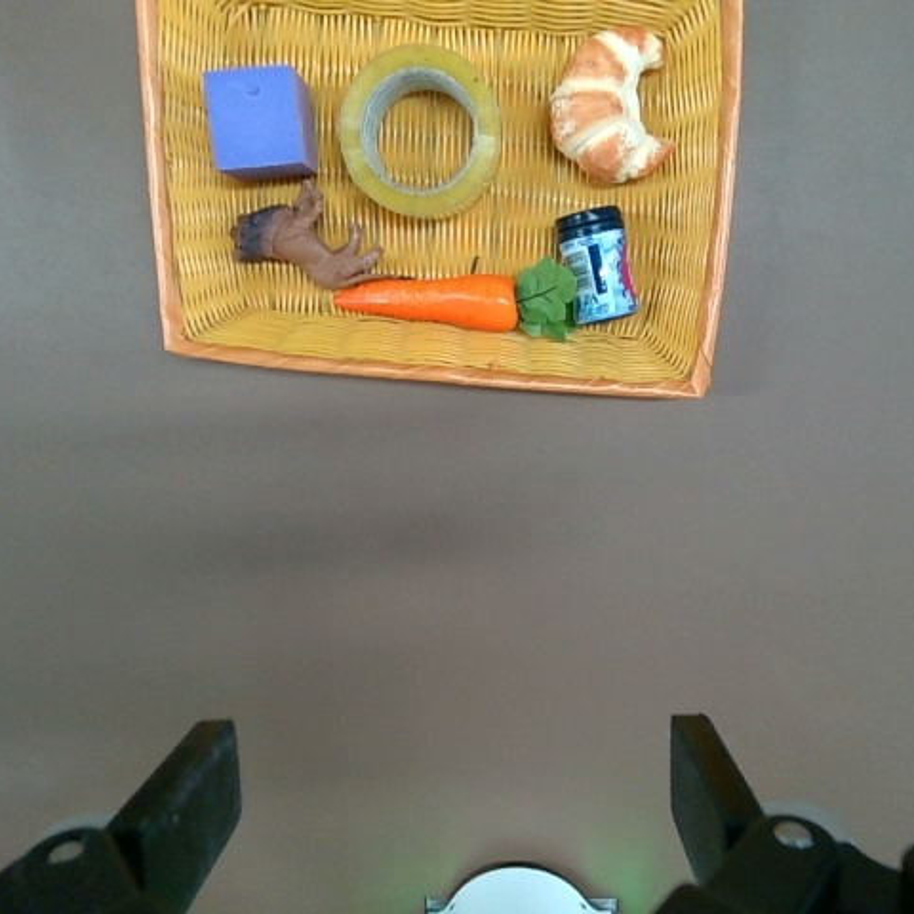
1. check: width of the roll @ (400, 71) < 6 inches?
yes
2. Can you measure the roll @ (400, 71) to the yellow tray @ (227, 313)? Answer in inches.
8.5
